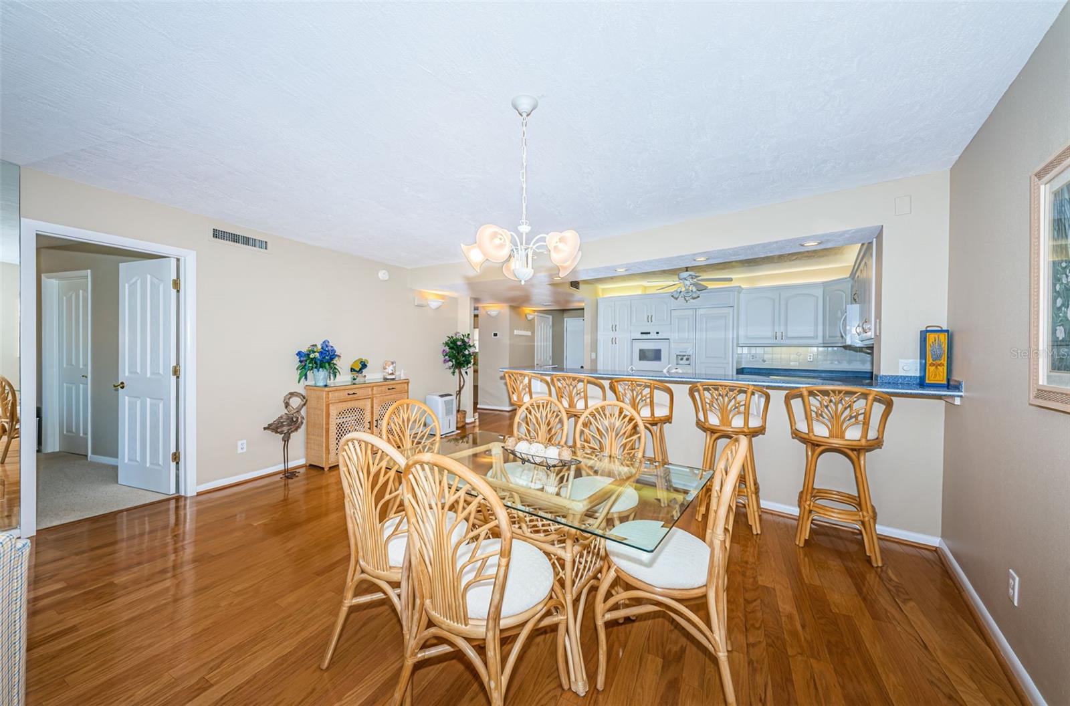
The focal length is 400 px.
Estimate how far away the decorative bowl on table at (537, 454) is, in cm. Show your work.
Opposite edges: (504, 447), (580, 462)
Physical size ≈ 40.1 cm
Size in the image = √((580 − 504)² + (462 − 447)²) = 77 px
Depth = focal length × physical size / size in the image = 400 × 40.1 / 77 = 208.3 cm
